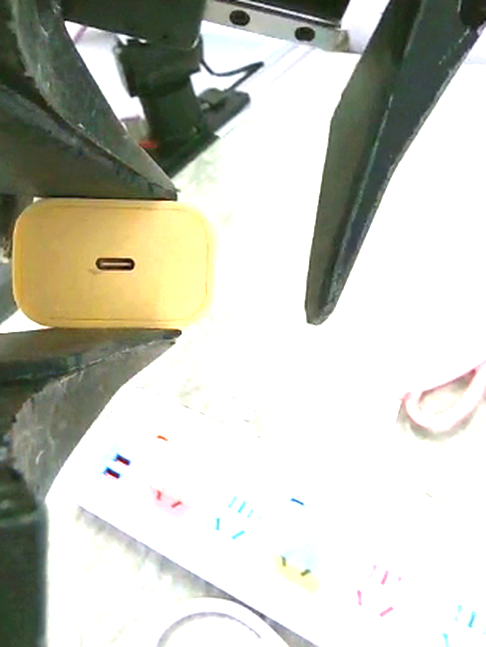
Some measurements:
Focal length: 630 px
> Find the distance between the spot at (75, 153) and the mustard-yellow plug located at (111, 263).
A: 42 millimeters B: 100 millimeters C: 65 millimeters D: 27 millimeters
A: 42 millimeters
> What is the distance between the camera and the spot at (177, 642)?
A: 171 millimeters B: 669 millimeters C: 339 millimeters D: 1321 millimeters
C: 339 millimeters
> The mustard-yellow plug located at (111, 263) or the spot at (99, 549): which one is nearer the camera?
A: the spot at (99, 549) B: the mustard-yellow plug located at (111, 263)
B: the mustard-yellow plug located at (111, 263)
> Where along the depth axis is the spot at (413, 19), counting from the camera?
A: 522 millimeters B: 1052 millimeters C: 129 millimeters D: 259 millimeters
C: 129 millimeters
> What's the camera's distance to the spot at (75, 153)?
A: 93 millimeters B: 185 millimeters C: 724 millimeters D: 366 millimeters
A: 93 millimeters
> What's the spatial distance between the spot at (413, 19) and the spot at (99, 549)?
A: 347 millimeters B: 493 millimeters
A: 347 millimeters
